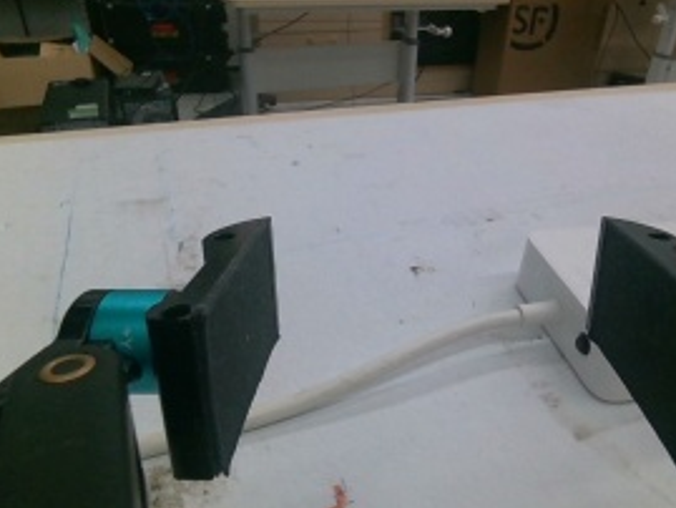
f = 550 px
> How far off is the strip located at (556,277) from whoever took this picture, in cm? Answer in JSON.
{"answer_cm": 23.0}
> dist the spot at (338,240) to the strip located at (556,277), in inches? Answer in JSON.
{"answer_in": 5.0}
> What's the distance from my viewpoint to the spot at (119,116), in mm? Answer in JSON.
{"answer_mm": 1596}
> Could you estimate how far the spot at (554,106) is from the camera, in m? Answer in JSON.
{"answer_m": 0.528}
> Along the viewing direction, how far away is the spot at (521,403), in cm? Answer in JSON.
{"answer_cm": 20.9}
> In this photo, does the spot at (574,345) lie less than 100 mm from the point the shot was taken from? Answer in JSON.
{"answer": false}
